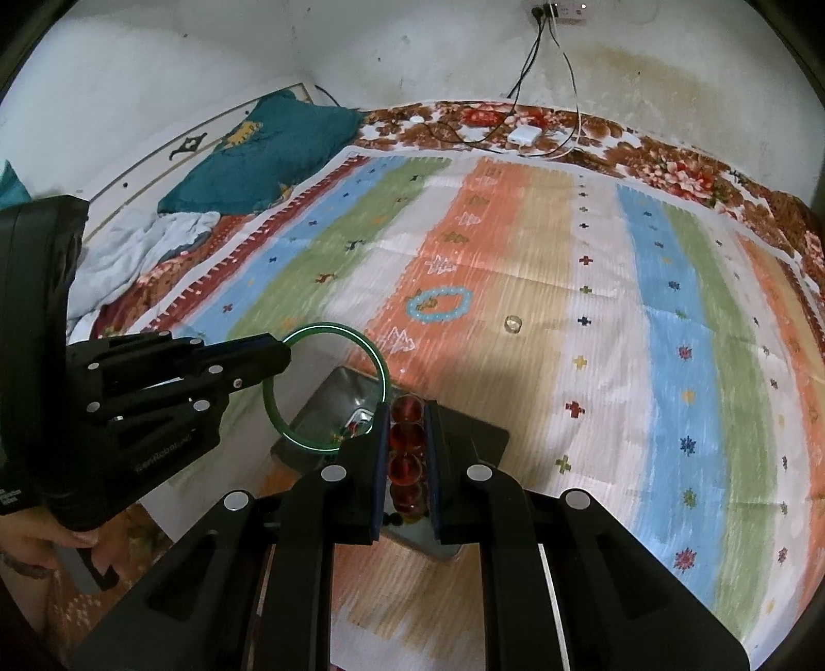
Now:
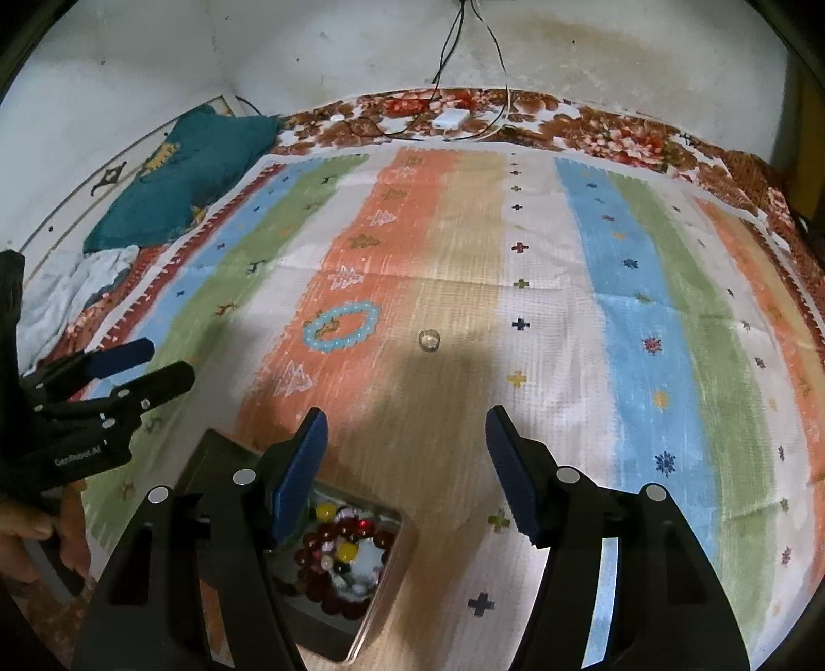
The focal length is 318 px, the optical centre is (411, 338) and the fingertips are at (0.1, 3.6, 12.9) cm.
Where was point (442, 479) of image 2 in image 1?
[520, 430]
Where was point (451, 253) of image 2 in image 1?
[530, 257]
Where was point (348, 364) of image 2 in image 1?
[446, 334]
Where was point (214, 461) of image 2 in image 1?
[333, 395]
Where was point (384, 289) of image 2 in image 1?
[475, 279]
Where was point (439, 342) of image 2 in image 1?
[521, 327]
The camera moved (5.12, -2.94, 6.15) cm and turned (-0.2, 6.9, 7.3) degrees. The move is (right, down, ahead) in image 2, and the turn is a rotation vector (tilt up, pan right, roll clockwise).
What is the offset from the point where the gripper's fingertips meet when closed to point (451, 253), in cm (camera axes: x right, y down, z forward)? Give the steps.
Match in image 1: (530, 257)
Lens distortion: too large to triangulate
Depth by eye ≈ 35.8 cm
Right of the camera ≈ 4.7 cm
Down from the camera ≈ -9.9 cm
Offset = (right, down, depth) − fingertips = (4.7, -9.9, 35.8) − (0.1, 3.6, 12.9) = (4.6, -13.5, 22.9) cm
If I closed now, would that point be between the fingertips? no
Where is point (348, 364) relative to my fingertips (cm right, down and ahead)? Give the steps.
Match in image 1: (446, 334)
Lens distortion: small
With the camera's turn undone = (446, 334) rotated by (0.2, -6.9, -7.3) degrees = (407, 331)
Parallax in x = 407 − 348 = 59 px
Pixels from centre = 407 − 411 = -4 px
Depth = (focal length × move right − pixels from centre × move ahead) / parallax = (318 × 5.12 − (-4) × 6.15) / 59 = (1628.16 − (-24.6)) / 59 = 1652.76 / 59 = 28.0 cm
Right of the camera = (x − centre x) × depth / focal length = (348 − 411) × 28.0 / 318 = -5.5 cm
Down from the camera = (y − centre y) × depth / focal length = (364 − 338) × 28.0 / 318 = 2.3 cm
Offset = (right, down, depth) − fingertips = (-5.5, 2.3, 28.0) − (0.1, 3.6, 12.9) = (-5.6, -1.3, 15.1) cm
If I closed now, would that point be between the fingertips? no
